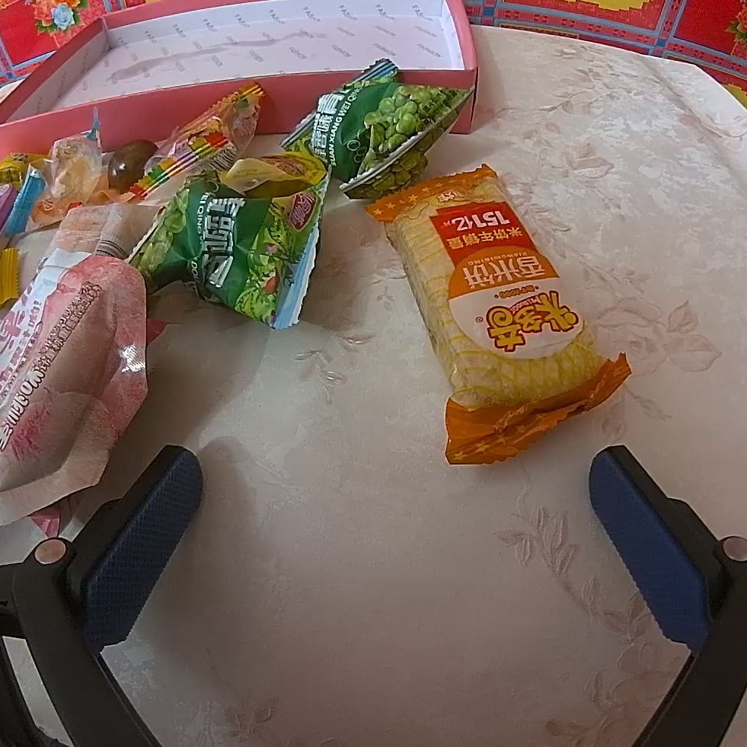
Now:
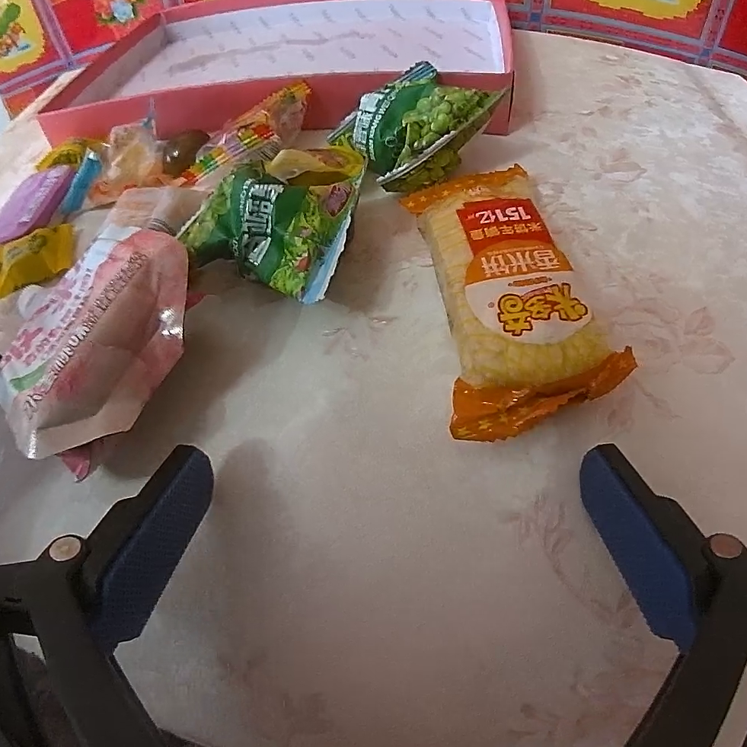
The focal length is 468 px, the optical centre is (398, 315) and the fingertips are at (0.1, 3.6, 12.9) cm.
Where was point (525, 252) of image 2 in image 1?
[508, 259]
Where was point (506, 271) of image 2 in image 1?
[491, 281]
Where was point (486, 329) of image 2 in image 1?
[477, 346]
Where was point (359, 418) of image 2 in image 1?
[343, 447]
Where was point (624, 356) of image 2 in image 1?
[618, 364]
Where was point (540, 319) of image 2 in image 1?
[532, 332]
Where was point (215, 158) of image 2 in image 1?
[165, 169]
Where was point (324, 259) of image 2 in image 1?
[294, 278]
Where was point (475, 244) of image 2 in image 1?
[455, 253]
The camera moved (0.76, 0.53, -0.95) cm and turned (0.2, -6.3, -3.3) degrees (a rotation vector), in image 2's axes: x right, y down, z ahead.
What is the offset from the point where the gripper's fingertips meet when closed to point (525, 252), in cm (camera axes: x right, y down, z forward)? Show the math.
Match in image 1: (508, 259)
Lens distortion: small
Corrected for the turn = (508, 259) rotated by (-0.2, 6.3, 3.3) degrees = (567, 267)
Shift in x = 567 − 525 = 42 px
Pixels from centre = 567 − 398 = 169 px
Depth = (focal length × move right − pixels from centre × move ahead) ÷ shift = (468 × 0.76 − 169 × (-0.95)) ÷ 42 = (355.68 − (-160.55)) ÷ 42 = 516.23 ÷ 42 = 12.3 cm
Right of the camera ≈ 3.5 cm
Down from the camera ≈ -1.7 cm
Offset = (right, down, depth) − fingertips = (3.5, -1.7, 12.3) − (0.1, 3.6, 12.9) = (3.4, -5.3, -0.6) cm
If I closed now, would that point be between the fingertips? no
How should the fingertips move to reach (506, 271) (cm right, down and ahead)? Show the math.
Match in image 1: (491, 281)
Lens distortion: small
Corrected for the turn = (491, 281) rotated by (-0.2, 6.3, 3.3) degrees = (548, 289)
Shift in x = 548 − 506 = 42 px
Pixels from centre = 548 − 398 = 150 px
Depth = (focal length × move right − pixels from centre × move ahead) ÷ shift = (468 × 0.76 − 150 × (-0.95)) ÷ 42 = (355.68 − (-142.5)) ÷ 42 = 498.18 ÷ 42 = 11.9 cm
Right of the camera = (x − centre x) × depth ÷ focal length = (506 − 398) × 11.9 ÷ 468 = 2.7 cm
Down from the camera = (y − centre y) × depth ÷ focal length = (271 − 315) × 11.9 ÷ 468 = -1.1 cm
Offset = (right, down, depth) − fingertips = (2.7, -1.1, 11.9) − (0.1, 3.6, 12.9) = (2.6, -4.7, -1.0) cm
If I closed now, would that point be between the fingertips? no
